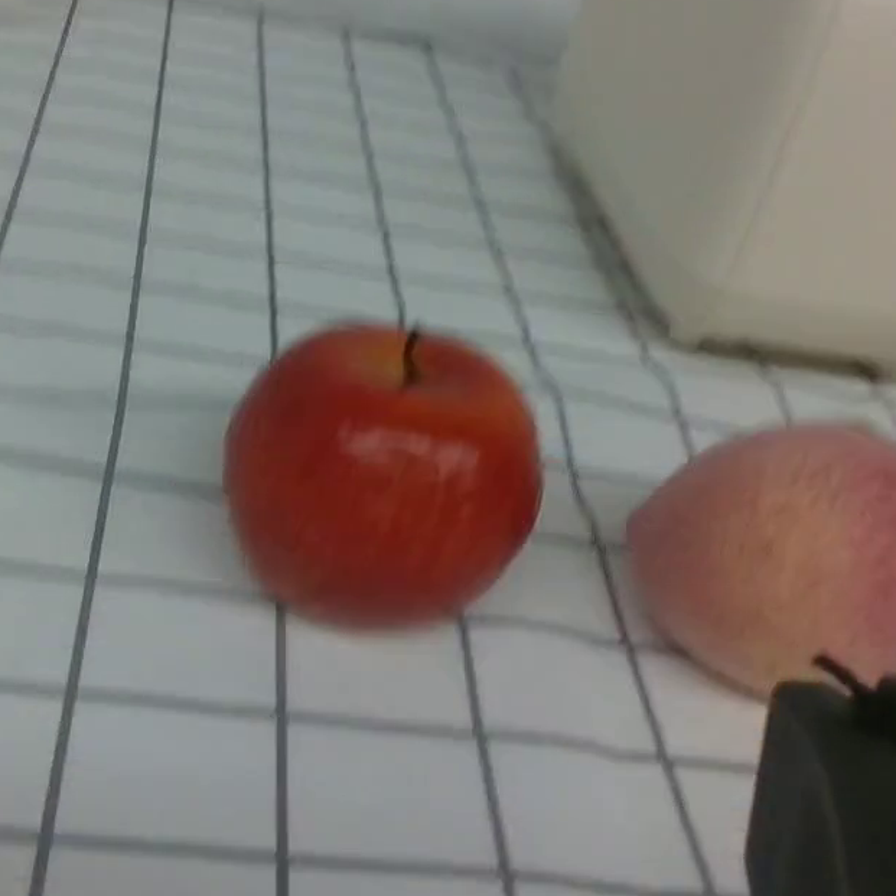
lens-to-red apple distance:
0.28 metres.
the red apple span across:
0.07 metres.
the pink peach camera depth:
0.30 metres.
